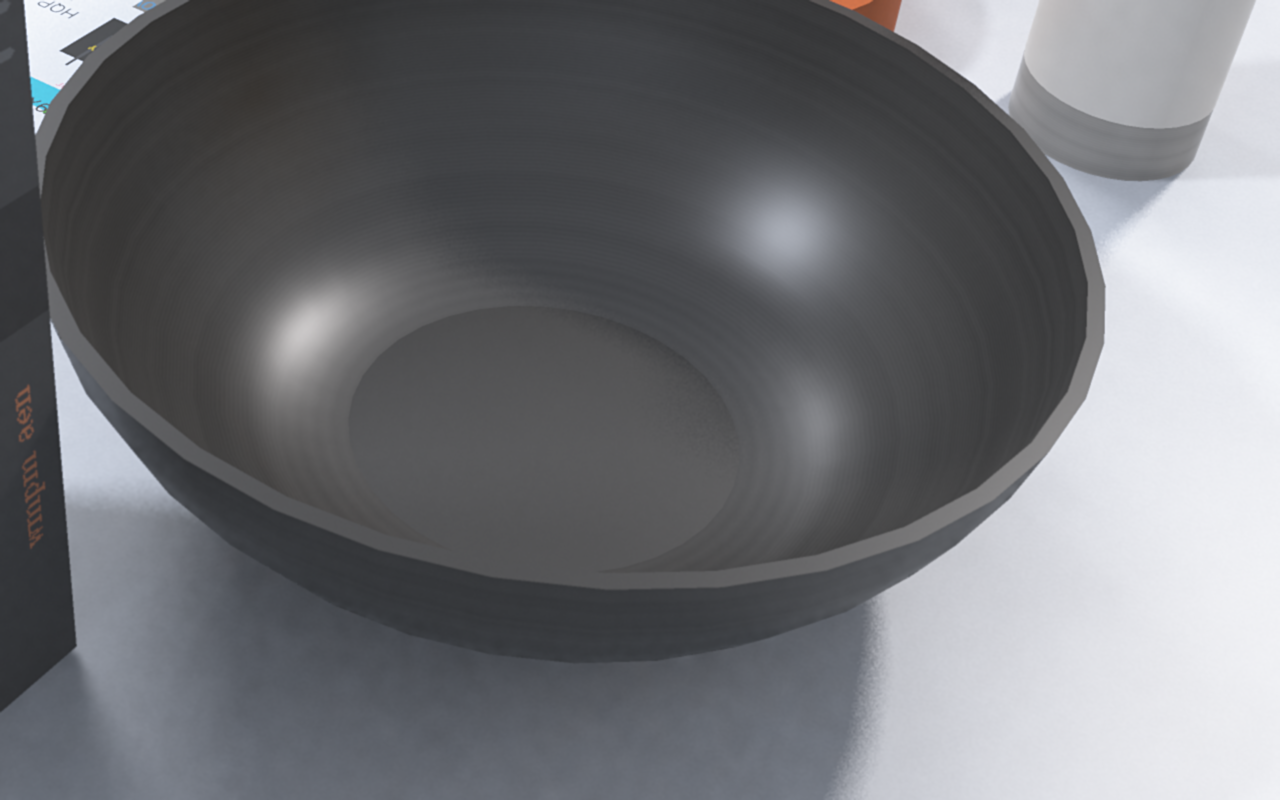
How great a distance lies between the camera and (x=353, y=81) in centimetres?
38.8

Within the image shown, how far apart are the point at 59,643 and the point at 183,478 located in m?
0.05

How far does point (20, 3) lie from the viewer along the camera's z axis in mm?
237

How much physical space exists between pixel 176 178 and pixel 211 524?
0.10m

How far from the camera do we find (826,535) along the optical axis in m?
0.34

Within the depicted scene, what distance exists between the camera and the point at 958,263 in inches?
14.49

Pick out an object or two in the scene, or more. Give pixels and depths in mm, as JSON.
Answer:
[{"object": "bowl", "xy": [565, 305], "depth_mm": 391}]

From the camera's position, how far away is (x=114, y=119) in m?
0.34

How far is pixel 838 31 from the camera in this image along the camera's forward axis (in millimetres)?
387

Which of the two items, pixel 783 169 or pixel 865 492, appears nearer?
pixel 865 492

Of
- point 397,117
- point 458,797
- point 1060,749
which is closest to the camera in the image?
point 458,797

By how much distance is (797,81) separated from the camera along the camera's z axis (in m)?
0.39

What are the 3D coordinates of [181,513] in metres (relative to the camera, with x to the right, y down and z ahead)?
(-0.080, 0.020, 0.340)

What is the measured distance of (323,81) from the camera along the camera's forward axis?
0.38 m

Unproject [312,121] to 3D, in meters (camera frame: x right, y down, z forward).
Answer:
(-0.064, -0.054, 0.383)

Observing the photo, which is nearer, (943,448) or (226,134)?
(943,448)

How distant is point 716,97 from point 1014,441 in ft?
0.38

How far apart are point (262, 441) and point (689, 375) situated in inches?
3.35
